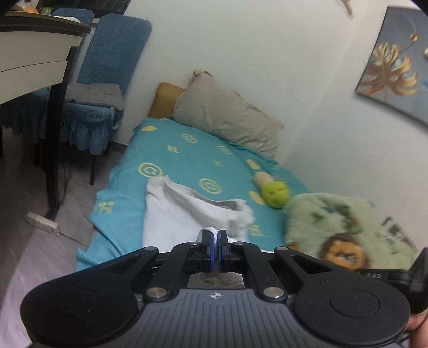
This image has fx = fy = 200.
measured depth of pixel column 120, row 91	95.7 cm.
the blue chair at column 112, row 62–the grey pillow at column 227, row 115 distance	77.7 cm.
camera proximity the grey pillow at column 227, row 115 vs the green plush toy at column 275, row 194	The green plush toy.
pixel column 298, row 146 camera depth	146.4 cm.
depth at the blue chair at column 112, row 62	89.1 cm.
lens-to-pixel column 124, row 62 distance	92.0 cm.
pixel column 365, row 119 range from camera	92.8 cm.
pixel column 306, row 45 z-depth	105.5 cm.
